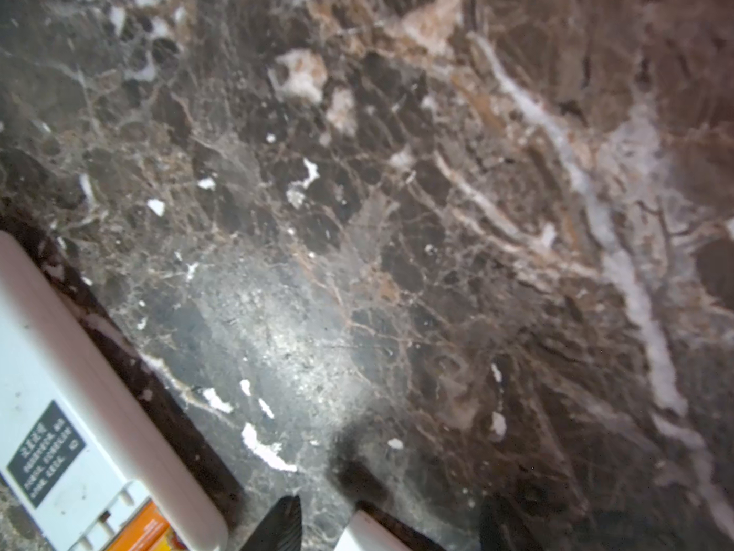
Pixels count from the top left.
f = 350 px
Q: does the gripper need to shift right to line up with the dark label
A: no
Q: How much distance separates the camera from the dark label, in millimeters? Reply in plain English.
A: The scene depth at the dark label is 111 millimetres.
